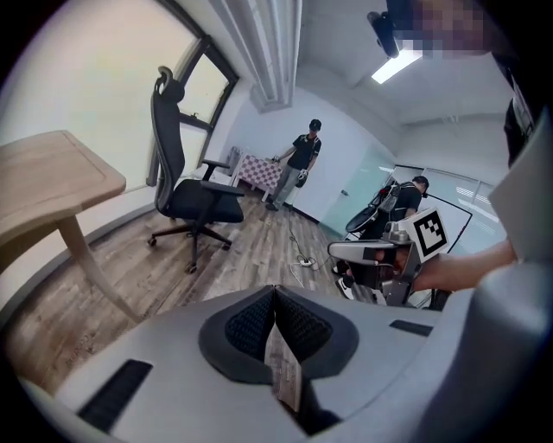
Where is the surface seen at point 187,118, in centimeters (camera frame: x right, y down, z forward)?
(-100.4, -122.6, 112.1)

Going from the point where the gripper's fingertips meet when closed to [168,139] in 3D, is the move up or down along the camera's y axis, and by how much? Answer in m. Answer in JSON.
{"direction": "up", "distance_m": 0.474}

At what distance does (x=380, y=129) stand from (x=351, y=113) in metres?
0.800

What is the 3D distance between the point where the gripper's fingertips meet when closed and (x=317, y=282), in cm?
150.8

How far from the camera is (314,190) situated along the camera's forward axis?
2.860 metres

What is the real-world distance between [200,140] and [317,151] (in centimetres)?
190.1

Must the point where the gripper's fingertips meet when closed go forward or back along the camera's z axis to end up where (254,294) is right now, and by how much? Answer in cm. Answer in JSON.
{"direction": "back", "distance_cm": 2.0}

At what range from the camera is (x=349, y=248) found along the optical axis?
0.182 meters

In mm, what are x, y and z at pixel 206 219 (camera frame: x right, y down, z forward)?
(-389, -17, 715)

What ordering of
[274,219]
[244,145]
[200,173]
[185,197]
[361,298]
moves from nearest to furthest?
[185,197] < [200,173] < [361,298] < [274,219] < [244,145]

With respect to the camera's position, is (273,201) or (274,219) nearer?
(274,219)

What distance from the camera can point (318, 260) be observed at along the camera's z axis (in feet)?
5.926

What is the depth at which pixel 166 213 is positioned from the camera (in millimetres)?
652

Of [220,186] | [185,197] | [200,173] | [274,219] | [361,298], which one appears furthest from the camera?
[274,219]

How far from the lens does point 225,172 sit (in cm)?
242.3

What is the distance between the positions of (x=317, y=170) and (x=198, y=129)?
7.750ft

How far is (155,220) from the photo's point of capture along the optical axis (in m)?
0.961

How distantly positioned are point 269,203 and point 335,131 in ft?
6.937

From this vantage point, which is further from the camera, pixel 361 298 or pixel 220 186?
pixel 361 298

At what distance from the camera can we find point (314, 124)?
178.7 centimetres

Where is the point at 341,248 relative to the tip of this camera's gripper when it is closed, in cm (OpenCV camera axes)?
(10.0, -1.2, 7.9)

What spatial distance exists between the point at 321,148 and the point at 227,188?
102.64 inches

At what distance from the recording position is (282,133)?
2.426 m

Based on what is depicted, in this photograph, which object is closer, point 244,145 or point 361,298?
point 361,298

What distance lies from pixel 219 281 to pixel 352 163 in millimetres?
3231

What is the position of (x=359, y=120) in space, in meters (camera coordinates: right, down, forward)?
(1.860, -2.209, 2.098)

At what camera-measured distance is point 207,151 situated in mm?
1844
